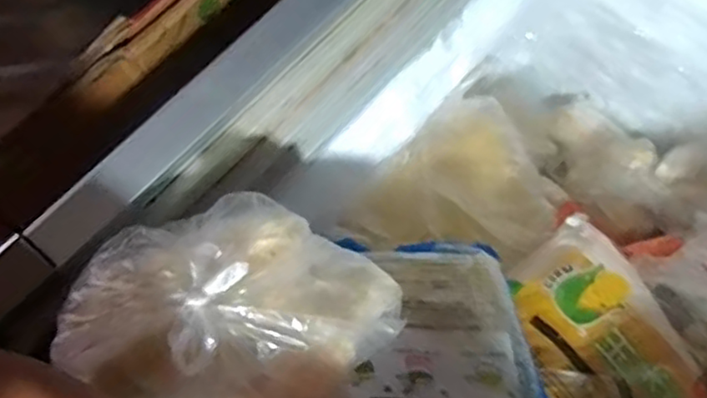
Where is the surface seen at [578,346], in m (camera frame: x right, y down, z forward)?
(0.186, 0.122, 0.560)

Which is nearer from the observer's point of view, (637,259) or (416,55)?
(416,55)

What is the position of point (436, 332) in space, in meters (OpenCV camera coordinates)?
(0.061, 0.099, 0.499)

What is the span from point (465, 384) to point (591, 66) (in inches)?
23.94

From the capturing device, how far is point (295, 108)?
1.702 feet

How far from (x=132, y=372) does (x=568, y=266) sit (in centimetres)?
38.4

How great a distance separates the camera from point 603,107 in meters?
0.954

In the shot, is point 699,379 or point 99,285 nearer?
point 99,285

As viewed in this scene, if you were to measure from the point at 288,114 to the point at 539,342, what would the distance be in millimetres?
281

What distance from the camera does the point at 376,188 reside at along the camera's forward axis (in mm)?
643

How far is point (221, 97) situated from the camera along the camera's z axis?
18.63 inches

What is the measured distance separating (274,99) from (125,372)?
0.731ft

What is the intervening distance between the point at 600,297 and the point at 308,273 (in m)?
0.292

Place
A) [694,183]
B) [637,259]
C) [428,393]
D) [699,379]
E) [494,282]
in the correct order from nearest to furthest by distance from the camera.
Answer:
[428,393]
[494,282]
[699,379]
[637,259]
[694,183]

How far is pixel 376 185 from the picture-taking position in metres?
0.644

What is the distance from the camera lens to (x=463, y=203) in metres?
0.695

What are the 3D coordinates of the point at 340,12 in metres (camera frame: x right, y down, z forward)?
(-0.010, -0.146, 0.520)

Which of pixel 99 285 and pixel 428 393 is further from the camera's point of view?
pixel 428 393

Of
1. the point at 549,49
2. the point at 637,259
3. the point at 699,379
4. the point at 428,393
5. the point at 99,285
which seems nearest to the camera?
the point at 99,285

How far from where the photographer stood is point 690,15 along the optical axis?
75.5cm

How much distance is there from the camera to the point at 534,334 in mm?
567

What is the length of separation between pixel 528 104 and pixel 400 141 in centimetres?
48.9

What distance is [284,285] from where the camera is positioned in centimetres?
41.3
